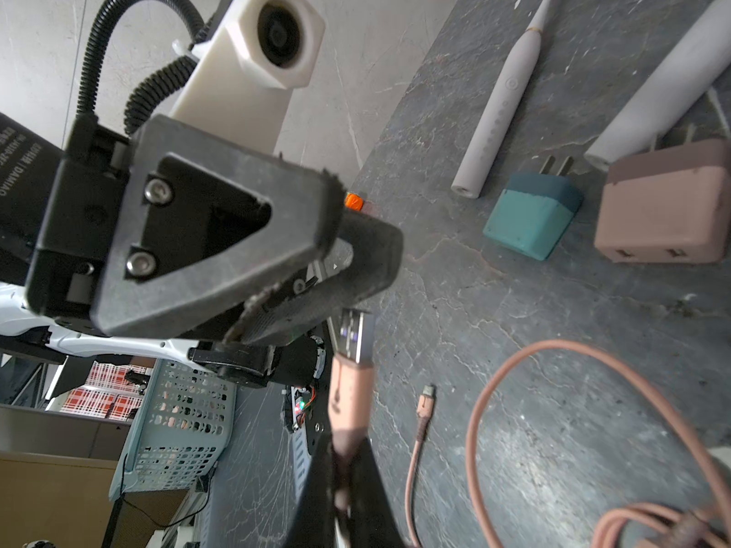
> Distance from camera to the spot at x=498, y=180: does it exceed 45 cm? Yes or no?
No.
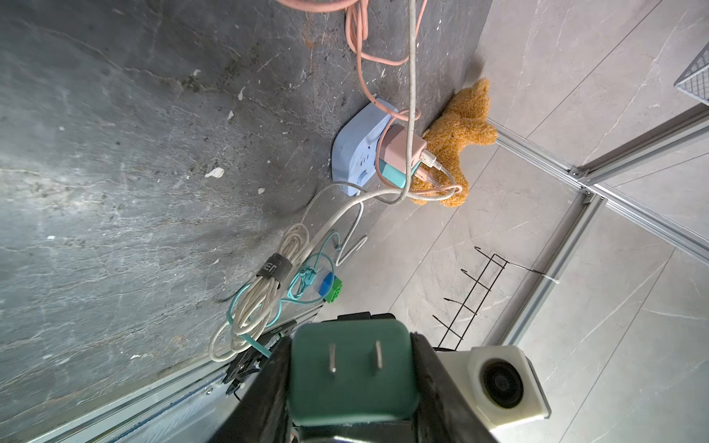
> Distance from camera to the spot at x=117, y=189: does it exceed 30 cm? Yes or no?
No.
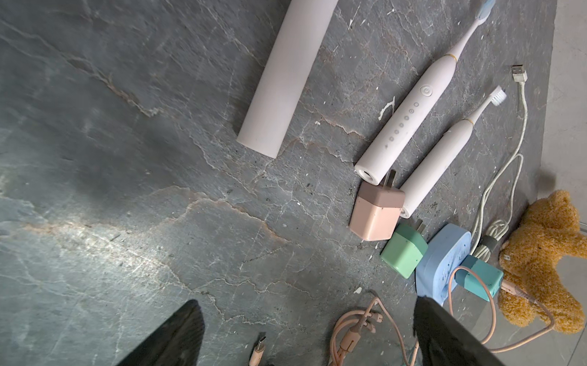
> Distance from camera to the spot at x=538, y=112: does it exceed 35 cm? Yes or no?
Yes.
